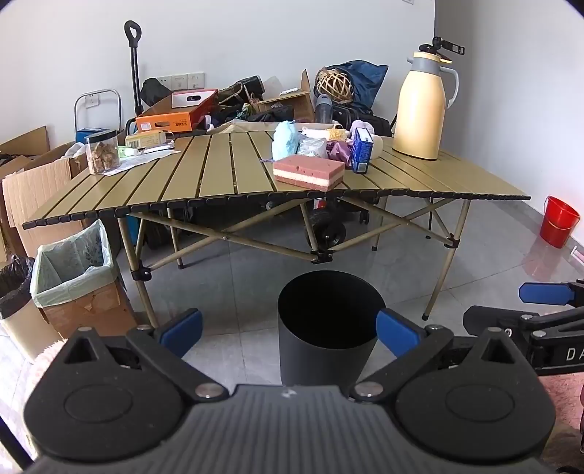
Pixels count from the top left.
Query: To end up at the blue carton at <364, 142>, should the jar at <100, 145> be nudged left or right?
1. left 2. right
Result: 2. right
Query: in this photo, which way does the pink rectangular sponge at <299, 170> have to slide to end up at the jar at <100, 145>: right or left?
1. left 2. right
Result: 1. left
